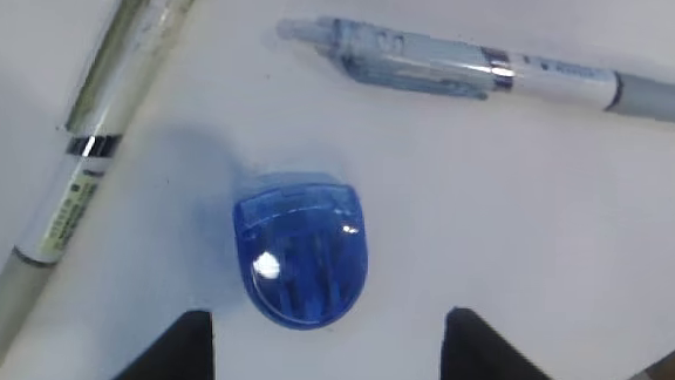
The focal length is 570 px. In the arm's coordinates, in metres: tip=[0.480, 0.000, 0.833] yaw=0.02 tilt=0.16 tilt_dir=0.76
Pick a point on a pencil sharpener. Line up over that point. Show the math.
Pencil sharpener: pixel (300, 248)
Going straight down, the gripper lands at: (309, 273)
Error right in the picture: about -0.003 m
Error up in the picture: about 0.007 m
Picture right, in the arm's axes = (cos(yaw), sin(yaw)) = (cos(0.02), sin(0.02)) = (1.000, 0.020)
Picture up, in the arm's axes = (-sin(yaw), cos(yaw)) = (-0.020, 1.000)
Move = error right * picture right + error up * picture up = -0.003 * (1.000, 0.020) + 0.007 * (-0.020, 1.000) = (-0.003, 0.007) m
New position = tip + move = (0.480, 0.000) + (-0.003, 0.007) = (0.477, 0.007) m
Distance to move = sqrt((-0.003)^2 + 0.007^2) = 0.008 m
Already lined up (within 0.02 m)? 0.008 < 0.02, so yes
